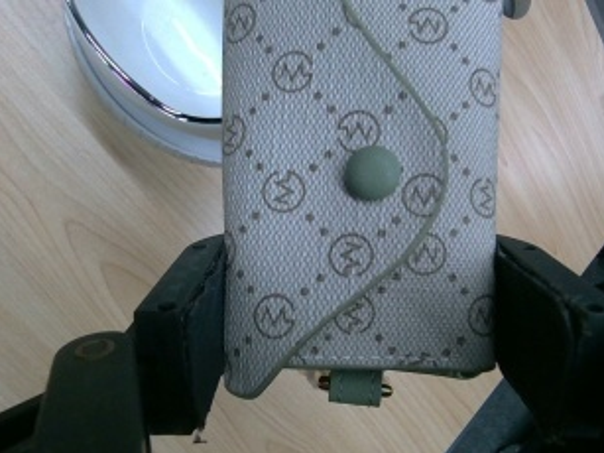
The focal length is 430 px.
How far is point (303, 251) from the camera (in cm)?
8.3
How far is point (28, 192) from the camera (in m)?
0.21
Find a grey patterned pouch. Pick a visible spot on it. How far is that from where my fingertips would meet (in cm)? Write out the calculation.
Where the fingertips would meet: at (353, 260), depth ≈ 11.2 cm
Grey patterned pouch: at (361, 178), depth ≈ 8.0 cm
Forward = object depth - fingertip depth = 8.0 - 11.2 = -3.2 cm
Right of the fingertips ≈ -0.1 cm
Down from the fingertips ≈ -1.7 cm
Distance = √(forward² + right² + down²) = √((-3.2)² + (-0.1)² + (-1.7)²) = 3.6 cm
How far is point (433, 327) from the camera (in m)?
0.08
